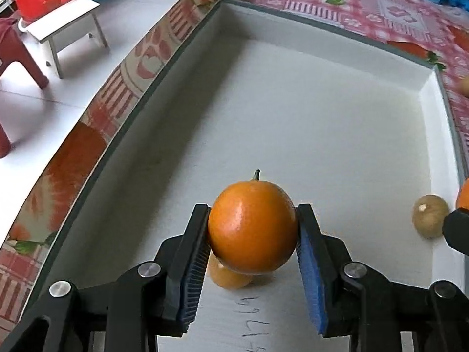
In a swap of the small tan fruit at pixel x=430, y=208 and the smooth orange at pixel x=251, y=225, is the smooth orange at pixel x=251, y=225's trip across the image toward the left or right?
Right.
In a horizontally flipped copy of this photo, which side would the small tan fruit at pixel x=430, y=208 be on compared with the smooth orange at pixel x=251, y=225, left or right?
Left.
With focus locked on the smooth orange at pixel x=251, y=225, does the small tan fruit at pixel x=430, y=208 sit behind the focus or in front of the focus?
Behind the focus.
Suppose the small tan fruit at pixel x=430, y=208 and the smooth orange at pixel x=251, y=225 were aligned directly in front of the lens, one behind the other. Which would be hidden, the small tan fruit at pixel x=430, y=208 or the smooth orange at pixel x=251, y=225?
The small tan fruit.
Is it true that the part of the white tray at pixel x=341, y=120 is anywhere but the right half of the image?
No.
